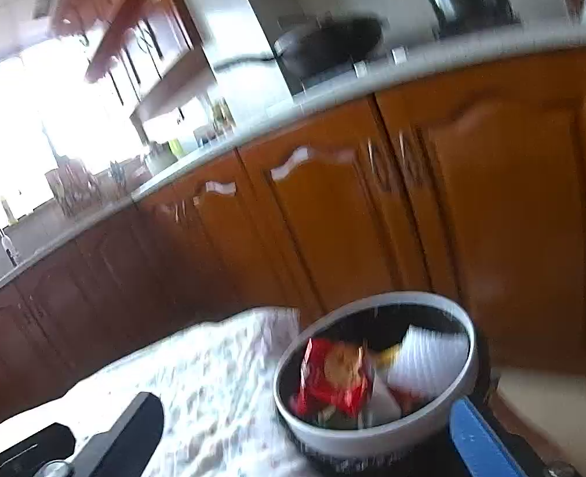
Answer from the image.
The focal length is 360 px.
What's the camera's distance to point (539, 197)? Roughly is fine. Tell me briefly. 0.5 meters or so.
From the camera's viewpoint, is point (477, 94) closer in than point (109, 92)? yes
Checking: how far is point (157, 23) from my camera right now? Roughly is fine. Tell me briefly. Looks like 1.3 meters.
How far is point (539, 197) from point (164, 116)? Roughly is fine. Tell me briefly. approx 2.2 meters
From the camera, how far is point (58, 177)? Roughly is fine. Tell me briefly. Depth: 1.7 meters.
how far away is point (157, 23) from point (514, 461)
Roughly is fine. Tell me briefly. Close to 1.8 meters.
ok so point (514, 461) and point (164, 116), which one is further away from the camera in this shot
Tell me briefly. Point (164, 116) is the farther one.
